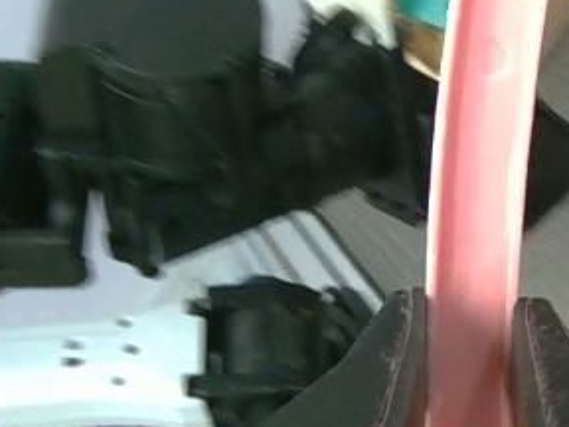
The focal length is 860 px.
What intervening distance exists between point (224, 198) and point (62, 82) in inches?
2.80

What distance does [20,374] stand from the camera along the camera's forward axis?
18.84 inches

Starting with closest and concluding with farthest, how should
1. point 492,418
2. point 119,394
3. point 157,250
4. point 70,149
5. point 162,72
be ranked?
point 492,418
point 162,72
point 70,149
point 157,250
point 119,394

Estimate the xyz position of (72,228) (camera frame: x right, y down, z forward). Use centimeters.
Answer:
(-7.3, 0.5, 32.9)

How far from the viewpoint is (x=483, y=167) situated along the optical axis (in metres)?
0.137

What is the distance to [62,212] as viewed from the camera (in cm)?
32.9

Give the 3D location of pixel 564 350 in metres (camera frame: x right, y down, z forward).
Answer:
(0.036, 0.018, 0.106)

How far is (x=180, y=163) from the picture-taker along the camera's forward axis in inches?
12.06

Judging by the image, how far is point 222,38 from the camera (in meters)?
0.281

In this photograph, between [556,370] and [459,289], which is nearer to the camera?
[556,370]

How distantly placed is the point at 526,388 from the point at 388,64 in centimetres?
26.0

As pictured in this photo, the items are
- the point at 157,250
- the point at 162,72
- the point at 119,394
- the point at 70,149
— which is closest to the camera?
the point at 162,72

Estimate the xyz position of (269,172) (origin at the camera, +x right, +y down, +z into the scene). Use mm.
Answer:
(-4, -15, 334)

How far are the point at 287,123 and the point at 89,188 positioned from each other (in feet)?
0.244

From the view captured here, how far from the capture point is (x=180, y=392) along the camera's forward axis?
47.0 centimetres

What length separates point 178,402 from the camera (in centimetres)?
46.9

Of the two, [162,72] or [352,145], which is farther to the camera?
[352,145]

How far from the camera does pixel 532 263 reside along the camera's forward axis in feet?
1.711

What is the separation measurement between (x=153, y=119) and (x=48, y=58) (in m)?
0.035

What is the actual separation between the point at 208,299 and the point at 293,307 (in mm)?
47

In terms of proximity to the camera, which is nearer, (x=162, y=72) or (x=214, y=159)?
(x=162, y=72)

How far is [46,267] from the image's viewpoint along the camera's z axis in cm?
33.6

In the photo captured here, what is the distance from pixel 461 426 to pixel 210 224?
0.207m
